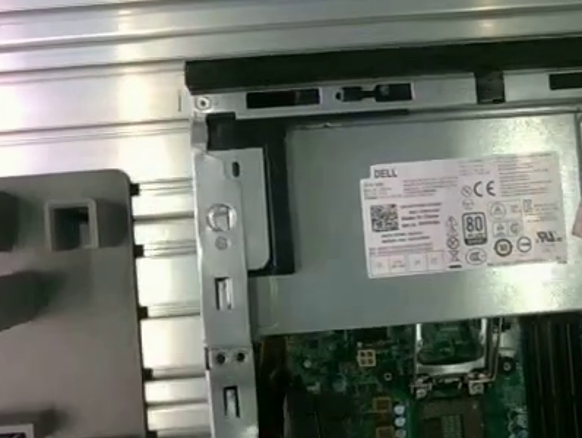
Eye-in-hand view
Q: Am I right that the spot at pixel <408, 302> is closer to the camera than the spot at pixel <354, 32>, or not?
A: yep
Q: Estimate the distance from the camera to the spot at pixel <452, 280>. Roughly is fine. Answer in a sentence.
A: It's about 9in away.
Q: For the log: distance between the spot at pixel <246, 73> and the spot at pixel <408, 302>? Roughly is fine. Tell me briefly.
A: Around 4in.
